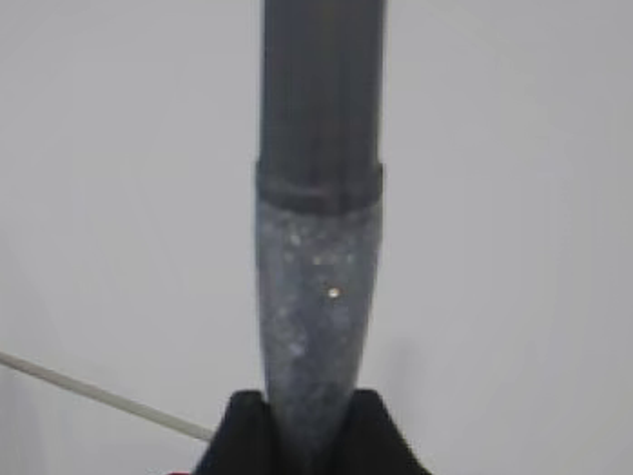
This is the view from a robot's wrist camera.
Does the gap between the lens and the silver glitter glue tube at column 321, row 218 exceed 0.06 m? Yep.
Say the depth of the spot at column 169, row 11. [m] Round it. Approximately 0.58 m.
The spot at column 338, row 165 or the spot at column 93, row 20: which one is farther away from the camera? The spot at column 93, row 20.
